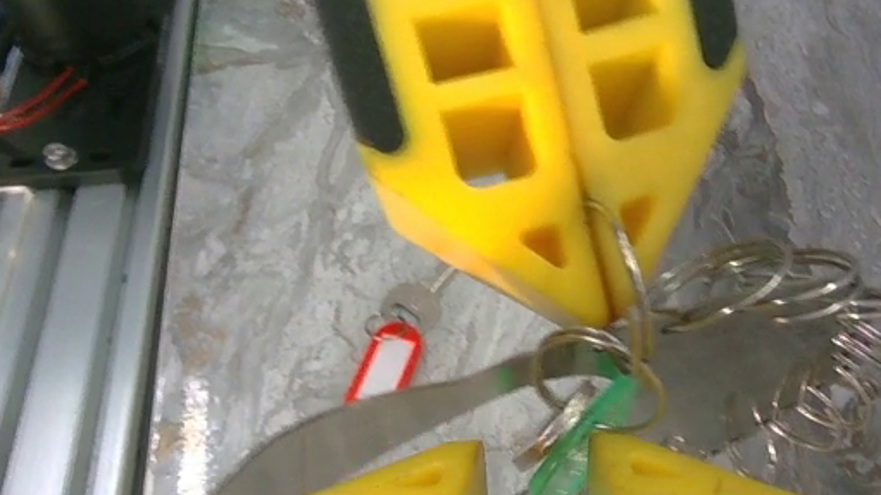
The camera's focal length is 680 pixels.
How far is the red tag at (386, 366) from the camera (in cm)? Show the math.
Physical span ≈ 2.1 cm
Endpoints: (365, 357), (410, 378)
Span in pixels = √((410 - 365)² + (378 - 357)²) = 50 px
Depth = focal length × physical span / span in pixels = 680 × 2.1 / 50 = 28.6 cm
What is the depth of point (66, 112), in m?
0.343
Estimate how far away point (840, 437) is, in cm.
28.7
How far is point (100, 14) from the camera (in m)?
0.336
